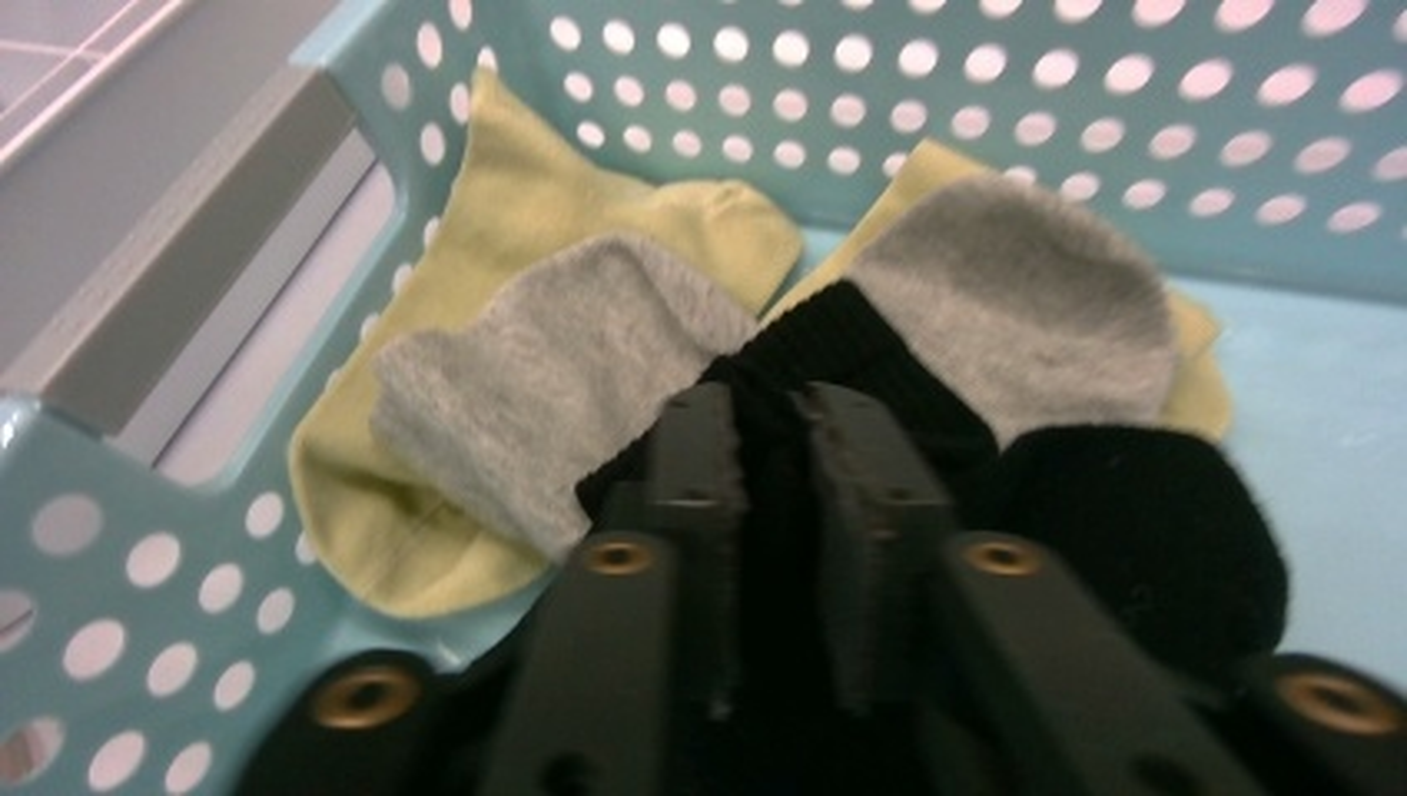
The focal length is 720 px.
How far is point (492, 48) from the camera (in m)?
0.183
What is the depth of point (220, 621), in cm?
13.5
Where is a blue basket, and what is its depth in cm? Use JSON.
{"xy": [1202, 117], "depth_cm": 15.8}
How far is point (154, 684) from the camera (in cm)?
12.4
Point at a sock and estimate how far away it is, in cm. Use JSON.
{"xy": [519, 396], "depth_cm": 13.0}
